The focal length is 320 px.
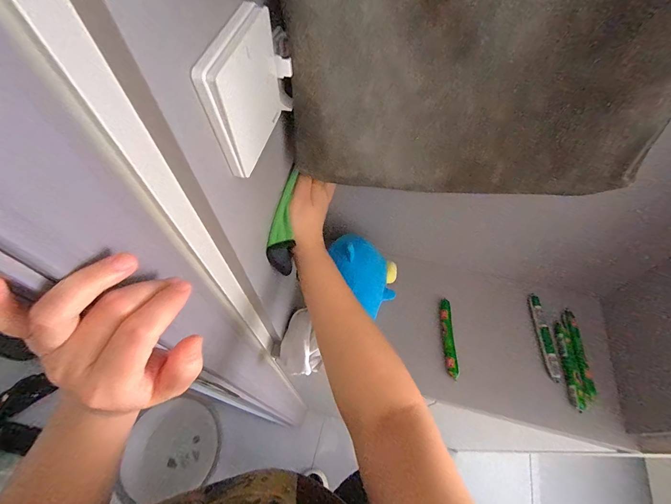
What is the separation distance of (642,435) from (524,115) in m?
0.517

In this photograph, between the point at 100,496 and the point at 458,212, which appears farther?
the point at 458,212

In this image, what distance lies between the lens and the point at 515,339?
0.575 metres

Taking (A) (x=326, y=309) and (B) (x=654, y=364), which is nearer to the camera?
(A) (x=326, y=309)

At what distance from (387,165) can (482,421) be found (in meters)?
1.199

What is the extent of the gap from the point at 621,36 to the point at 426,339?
1.744 ft

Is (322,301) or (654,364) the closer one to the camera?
(322,301)

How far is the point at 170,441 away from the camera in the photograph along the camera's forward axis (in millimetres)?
1327

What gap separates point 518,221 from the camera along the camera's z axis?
0.600 m

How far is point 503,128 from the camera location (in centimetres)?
31.0

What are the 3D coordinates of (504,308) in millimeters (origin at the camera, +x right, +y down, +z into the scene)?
(319, 106, 600)

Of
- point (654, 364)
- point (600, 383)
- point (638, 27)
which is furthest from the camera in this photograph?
point (600, 383)

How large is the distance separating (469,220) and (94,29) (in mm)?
626

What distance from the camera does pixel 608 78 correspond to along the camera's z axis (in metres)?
0.248

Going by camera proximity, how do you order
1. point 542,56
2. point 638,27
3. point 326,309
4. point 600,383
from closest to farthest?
point 638,27, point 542,56, point 326,309, point 600,383

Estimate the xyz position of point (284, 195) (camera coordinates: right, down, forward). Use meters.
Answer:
(-0.060, -0.067, 0.374)

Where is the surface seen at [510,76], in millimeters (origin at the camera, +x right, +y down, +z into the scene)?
(151, -151, 275)

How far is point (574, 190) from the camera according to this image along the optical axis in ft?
1.031

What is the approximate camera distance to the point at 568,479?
1463 millimetres

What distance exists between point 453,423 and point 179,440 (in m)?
1.125

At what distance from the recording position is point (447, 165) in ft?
1.173

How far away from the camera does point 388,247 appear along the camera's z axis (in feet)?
2.306

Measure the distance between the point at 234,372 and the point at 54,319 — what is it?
32.0 cm
